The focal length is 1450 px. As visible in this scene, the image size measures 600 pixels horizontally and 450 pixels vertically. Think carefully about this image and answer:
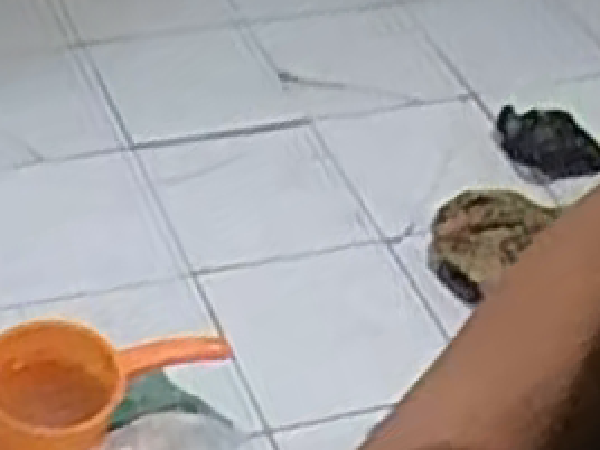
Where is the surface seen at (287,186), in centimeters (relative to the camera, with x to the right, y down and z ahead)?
(-1.9, -5.7, 216.4)

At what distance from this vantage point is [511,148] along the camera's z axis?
225.5 centimetres

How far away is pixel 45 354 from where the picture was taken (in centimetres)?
138.3

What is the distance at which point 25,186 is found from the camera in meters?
2.074

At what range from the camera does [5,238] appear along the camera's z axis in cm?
198.0

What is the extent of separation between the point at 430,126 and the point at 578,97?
0.251m

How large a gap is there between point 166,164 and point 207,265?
22.6cm

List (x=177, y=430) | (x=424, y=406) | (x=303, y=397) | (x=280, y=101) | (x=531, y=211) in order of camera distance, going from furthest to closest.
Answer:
(x=280, y=101) > (x=531, y=211) > (x=303, y=397) > (x=177, y=430) > (x=424, y=406)

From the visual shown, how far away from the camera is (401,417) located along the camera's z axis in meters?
0.474

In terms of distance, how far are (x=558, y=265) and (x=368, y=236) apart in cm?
158.5

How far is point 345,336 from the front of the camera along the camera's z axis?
1.938 metres

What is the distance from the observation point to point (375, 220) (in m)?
2.111

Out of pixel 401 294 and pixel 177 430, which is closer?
pixel 177 430

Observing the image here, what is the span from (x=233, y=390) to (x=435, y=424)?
4.571 feet

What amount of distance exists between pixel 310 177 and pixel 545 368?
172.3 cm

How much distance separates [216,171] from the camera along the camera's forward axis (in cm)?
218.3

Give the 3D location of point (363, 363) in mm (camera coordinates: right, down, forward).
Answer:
(82, 180, 1899)

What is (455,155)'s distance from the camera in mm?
2230

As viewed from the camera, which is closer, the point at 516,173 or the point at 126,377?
the point at 126,377

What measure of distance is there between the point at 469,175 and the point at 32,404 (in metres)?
1.017

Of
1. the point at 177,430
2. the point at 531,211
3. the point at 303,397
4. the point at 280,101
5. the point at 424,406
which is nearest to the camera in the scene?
the point at 424,406

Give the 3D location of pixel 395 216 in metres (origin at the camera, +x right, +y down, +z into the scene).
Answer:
(0.137, -0.013, 2.115)

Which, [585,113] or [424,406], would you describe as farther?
[585,113]
